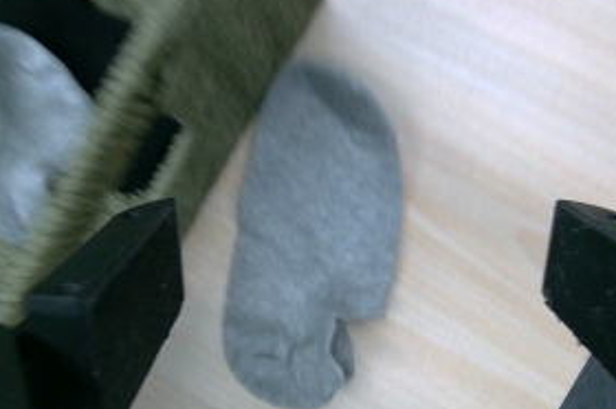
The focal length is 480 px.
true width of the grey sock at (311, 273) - 8 centimetres
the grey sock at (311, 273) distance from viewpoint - 22 centimetres
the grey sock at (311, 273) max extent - 16 centimetres
